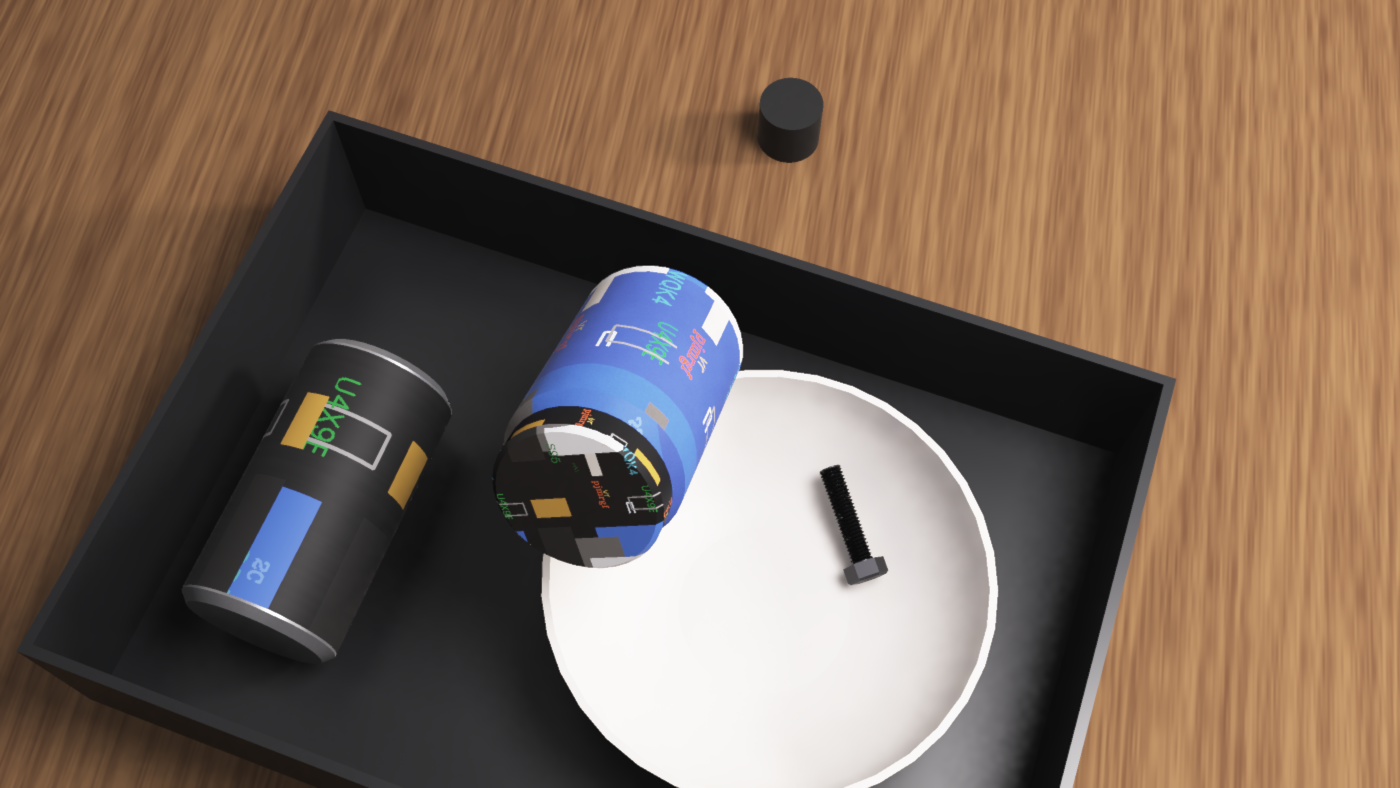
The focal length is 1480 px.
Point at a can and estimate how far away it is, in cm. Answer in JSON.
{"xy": [320, 501], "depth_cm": 58.3}
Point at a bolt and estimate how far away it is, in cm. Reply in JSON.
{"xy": [851, 530], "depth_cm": 62.5}
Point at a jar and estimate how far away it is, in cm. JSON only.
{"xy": [618, 418], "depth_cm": 50.2}
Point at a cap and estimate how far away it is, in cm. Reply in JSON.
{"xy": [790, 120], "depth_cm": 70.9}
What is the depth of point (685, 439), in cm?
52.1
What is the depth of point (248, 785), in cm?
60.1
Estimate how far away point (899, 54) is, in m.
0.761
